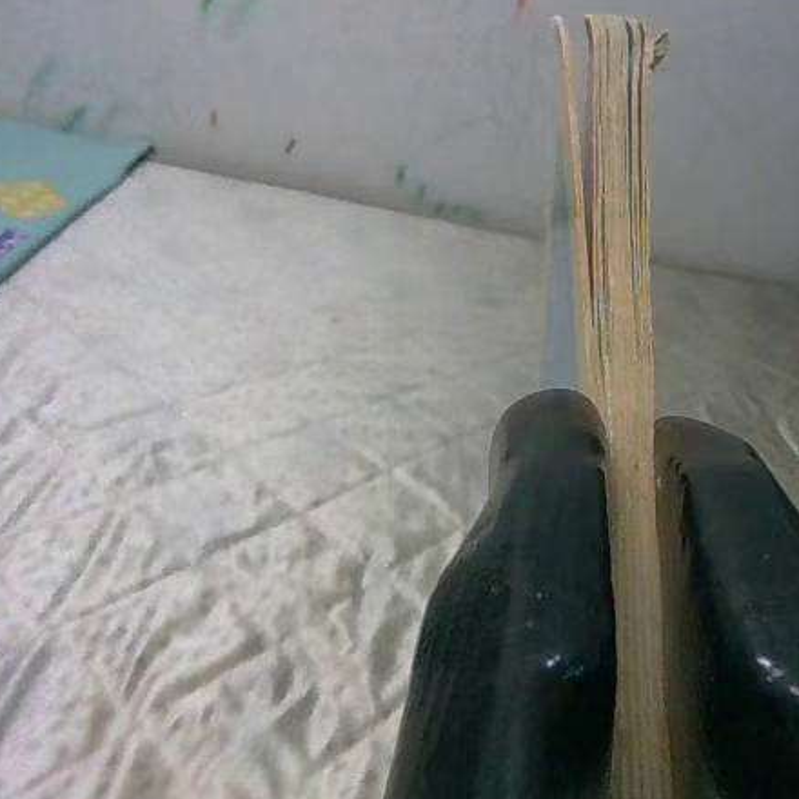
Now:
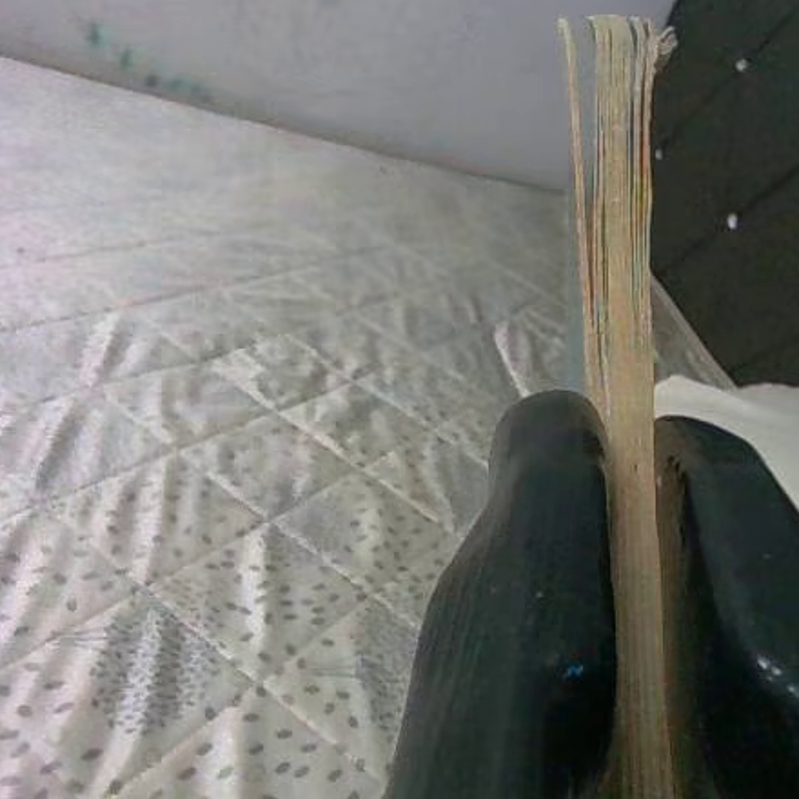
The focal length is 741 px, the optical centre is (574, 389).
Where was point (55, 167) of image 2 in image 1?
[413, 294]
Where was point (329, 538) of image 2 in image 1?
hidden
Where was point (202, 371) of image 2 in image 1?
hidden
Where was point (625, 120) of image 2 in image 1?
moved
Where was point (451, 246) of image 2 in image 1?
[711, 344]
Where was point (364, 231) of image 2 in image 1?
hidden
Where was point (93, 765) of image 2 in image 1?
hidden
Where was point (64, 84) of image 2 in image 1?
[382, 218]
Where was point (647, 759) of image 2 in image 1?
moved
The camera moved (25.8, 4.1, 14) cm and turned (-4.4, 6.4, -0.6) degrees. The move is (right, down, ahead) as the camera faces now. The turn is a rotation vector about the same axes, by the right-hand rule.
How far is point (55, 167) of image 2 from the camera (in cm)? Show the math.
Same point in image 1: (413, 294)
Lens distortion: small
Without the rotation = (413, 294) rotated by (4.4, -6.4, 0.6) degrees = (322, 229)
Shift in x = 322 - 55 = 267 px
Pixels from centre = 322 - 574 = -252 px
Depth = (focal length * move right - pixels from centre * move ahead) / shift = (741 * 25.8 - (-252) * 14) / 267 = (19117.8 - (-3528)) / 267 = 22645.8 / 267 = 84.8 cm
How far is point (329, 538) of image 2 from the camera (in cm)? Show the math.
Same point in image 1: hidden, so can't triangulate
Estimated depth ~ 55.2 cm
